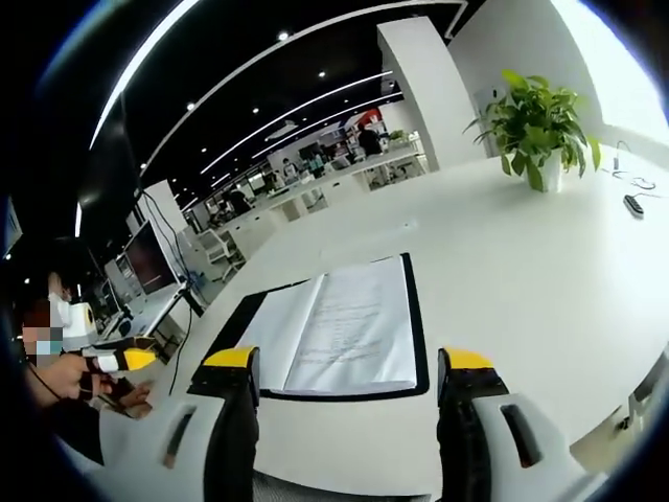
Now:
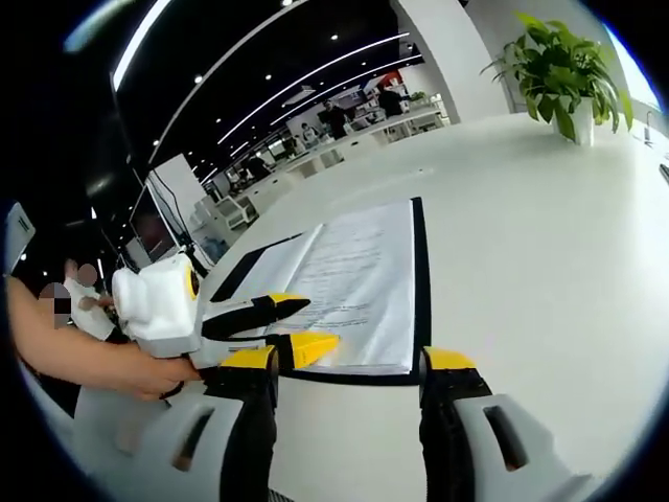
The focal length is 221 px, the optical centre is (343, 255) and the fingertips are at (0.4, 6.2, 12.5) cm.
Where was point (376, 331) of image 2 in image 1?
[387, 360]
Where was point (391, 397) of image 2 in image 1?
[405, 407]
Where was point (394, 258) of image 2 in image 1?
[393, 307]
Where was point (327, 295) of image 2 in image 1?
[342, 337]
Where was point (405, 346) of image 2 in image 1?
[410, 368]
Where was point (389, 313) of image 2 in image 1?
[395, 346]
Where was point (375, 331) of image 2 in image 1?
[386, 359]
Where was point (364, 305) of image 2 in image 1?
[374, 343]
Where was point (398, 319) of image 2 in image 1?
[402, 351]
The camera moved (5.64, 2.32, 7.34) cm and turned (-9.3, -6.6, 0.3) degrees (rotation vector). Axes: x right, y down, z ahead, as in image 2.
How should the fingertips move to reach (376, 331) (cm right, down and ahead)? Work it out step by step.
Match in image 1: (387, 360)
Lens distortion: too large to triangulate
Depth by eye: about 18.4 cm
Right of the camera: about 3.0 cm
Down from the camera: about 6.6 cm
From the fingertips = (right, down, depth) - fingertips = (3.0, 6.6, 18.4) - (0.4, 6.2, 12.5) = (2.6, 0.4, 5.9) cm
Between the fingers? no
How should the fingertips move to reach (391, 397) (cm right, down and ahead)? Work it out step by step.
Match in image 1: (405, 407)
Lens distortion: too large to triangulate
Depth by eye: about 14.0 cm
Right of the camera: about 3.7 cm
Down from the camera: about 10.8 cm
From the fingertips = (right, down, depth) - fingertips = (3.7, 10.8, 14.0) - (0.4, 6.2, 12.5) = (3.3, 4.6, 1.5) cm
Between the fingers? no
